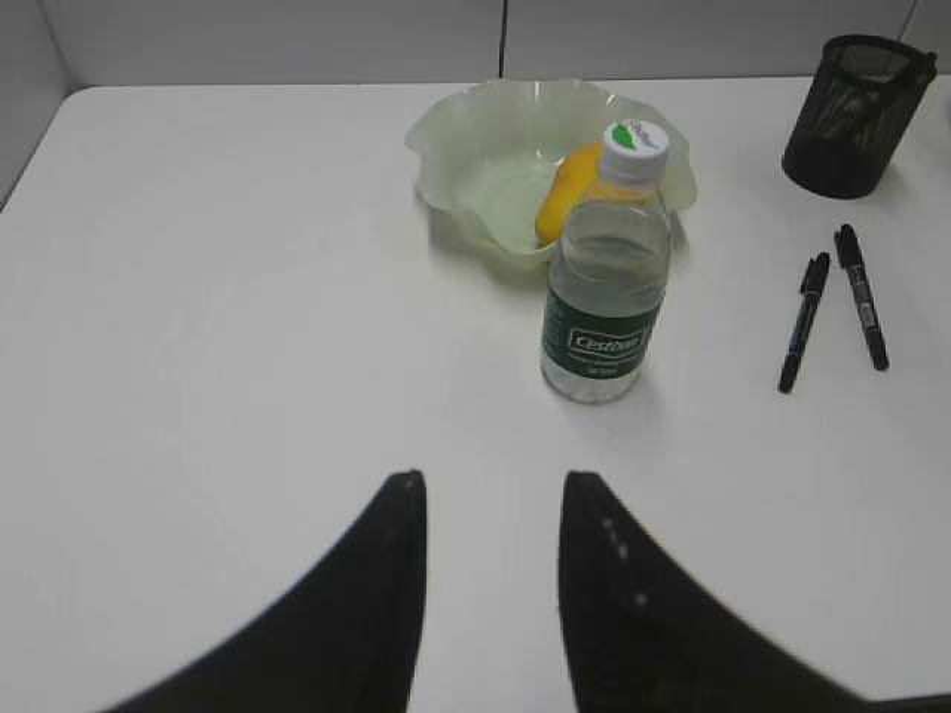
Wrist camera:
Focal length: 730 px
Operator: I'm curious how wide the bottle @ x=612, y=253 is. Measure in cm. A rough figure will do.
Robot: It's about 6 cm across.
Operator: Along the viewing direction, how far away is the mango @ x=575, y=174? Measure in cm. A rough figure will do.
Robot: I'd say 53 cm.
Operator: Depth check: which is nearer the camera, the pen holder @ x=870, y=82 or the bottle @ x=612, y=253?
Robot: The bottle is nearer.
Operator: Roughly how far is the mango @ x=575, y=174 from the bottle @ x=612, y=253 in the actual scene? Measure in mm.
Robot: It comes to 180 mm.
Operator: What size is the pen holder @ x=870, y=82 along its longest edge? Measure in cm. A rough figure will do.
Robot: Approximately 13 cm.
